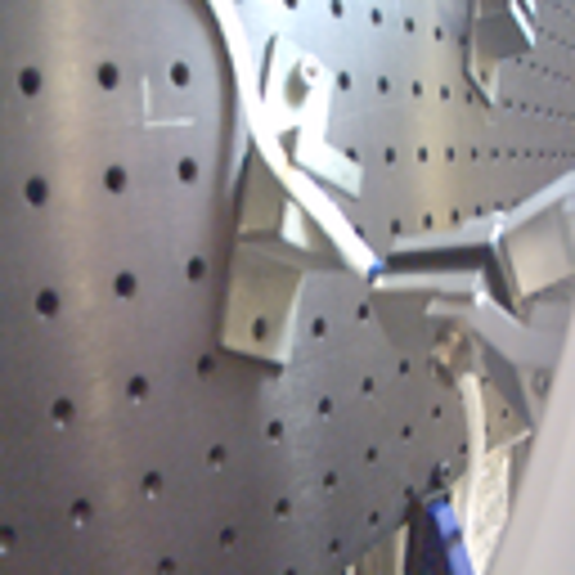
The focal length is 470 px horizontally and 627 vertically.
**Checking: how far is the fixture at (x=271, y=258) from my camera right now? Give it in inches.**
About 6.5 inches

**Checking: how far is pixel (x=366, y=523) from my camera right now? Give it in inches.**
About 8.0 inches

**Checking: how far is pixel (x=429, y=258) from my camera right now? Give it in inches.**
About 4.8 inches

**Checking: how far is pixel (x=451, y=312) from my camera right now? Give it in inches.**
About 4.1 inches

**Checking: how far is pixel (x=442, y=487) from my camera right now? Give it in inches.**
About 9.1 inches

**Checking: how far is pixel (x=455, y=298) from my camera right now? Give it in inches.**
About 4.1 inches

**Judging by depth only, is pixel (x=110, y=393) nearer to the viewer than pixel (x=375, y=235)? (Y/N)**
Y

